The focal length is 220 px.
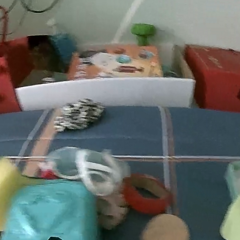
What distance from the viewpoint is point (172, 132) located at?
0.37m

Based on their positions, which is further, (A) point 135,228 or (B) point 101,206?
(A) point 135,228

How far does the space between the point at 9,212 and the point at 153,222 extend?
0.490 feet

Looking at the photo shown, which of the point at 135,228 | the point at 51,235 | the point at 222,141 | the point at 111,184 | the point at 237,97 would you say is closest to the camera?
the point at 51,235

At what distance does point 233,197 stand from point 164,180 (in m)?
0.09

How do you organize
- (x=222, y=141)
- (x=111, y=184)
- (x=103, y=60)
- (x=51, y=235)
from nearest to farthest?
(x=51, y=235), (x=111, y=184), (x=222, y=141), (x=103, y=60)

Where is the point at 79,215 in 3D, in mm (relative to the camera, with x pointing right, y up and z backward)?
(-33, -72, -158)

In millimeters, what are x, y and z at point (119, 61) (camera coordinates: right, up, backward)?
(-5, 155, -570)

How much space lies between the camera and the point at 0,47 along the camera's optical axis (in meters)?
0.53

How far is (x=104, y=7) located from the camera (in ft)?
2.19

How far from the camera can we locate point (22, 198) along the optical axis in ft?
0.57

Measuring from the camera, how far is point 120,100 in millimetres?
488

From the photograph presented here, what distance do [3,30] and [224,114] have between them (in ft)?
2.00

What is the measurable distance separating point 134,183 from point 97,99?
0.882 ft

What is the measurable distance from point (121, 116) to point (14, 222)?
0.29m

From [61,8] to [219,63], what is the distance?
0.52 meters

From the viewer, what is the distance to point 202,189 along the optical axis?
265 millimetres

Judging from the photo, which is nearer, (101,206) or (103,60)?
(101,206)

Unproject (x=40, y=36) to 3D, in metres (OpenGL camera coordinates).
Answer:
(-0.248, 0.271, -0.624)

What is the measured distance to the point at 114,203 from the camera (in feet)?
0.67

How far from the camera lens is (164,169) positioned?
300 mm

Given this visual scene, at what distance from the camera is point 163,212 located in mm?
239

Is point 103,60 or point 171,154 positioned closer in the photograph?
point 171,154
